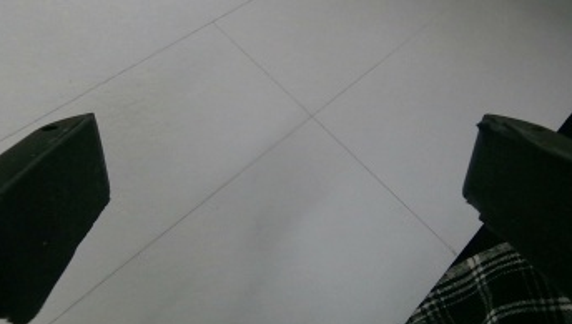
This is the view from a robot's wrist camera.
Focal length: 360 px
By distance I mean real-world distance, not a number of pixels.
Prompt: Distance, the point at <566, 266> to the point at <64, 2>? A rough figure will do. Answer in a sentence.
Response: The point at <566, 266> and the point at <64, 2> are 27 centimeters apart.

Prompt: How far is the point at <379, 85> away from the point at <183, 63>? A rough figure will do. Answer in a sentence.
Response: The vector from the point at <379, 85> to the point at <183, 63> has a length of 12 centimeters.

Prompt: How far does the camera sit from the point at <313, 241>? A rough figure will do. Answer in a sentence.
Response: The point at <313, 241> sits 18 centimeters from the camera.

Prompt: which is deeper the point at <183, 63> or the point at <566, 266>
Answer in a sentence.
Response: Of the pair the point at <183, 63> and the point at <566, 266>, the one farther out is the point at <183, 63>.

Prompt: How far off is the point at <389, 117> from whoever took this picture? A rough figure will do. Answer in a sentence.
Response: The point at <389, 117> sits 22 centimeters from the camera.

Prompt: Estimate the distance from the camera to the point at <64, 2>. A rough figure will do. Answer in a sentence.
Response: The point at <64, 2> appears at a camera distance of 22 centimeters.

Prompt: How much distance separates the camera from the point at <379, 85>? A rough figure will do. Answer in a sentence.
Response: The picture puts the point at <379, 85> at a depth of 23 centimeters.

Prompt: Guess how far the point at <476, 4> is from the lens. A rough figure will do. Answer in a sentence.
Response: The range from the camera to the point at <476, 4> is 28 centimeters.

